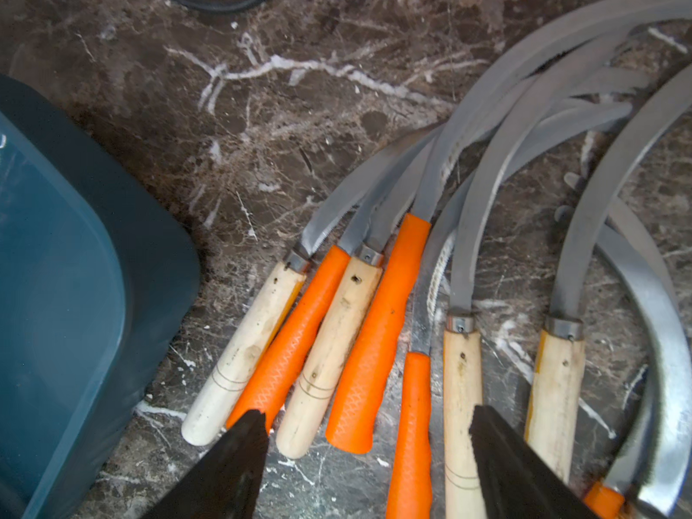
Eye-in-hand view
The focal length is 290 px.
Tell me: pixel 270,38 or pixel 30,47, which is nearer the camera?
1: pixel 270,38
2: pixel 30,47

1

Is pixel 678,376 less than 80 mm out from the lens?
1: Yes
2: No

2

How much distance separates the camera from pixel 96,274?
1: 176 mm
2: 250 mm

2

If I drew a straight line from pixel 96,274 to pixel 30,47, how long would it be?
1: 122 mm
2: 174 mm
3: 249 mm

2

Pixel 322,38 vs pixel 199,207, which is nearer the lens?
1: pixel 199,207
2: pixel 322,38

2

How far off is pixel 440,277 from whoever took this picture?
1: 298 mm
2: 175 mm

2

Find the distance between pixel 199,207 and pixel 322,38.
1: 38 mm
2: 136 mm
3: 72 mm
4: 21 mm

2

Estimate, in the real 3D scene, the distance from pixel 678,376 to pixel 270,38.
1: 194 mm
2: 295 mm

2

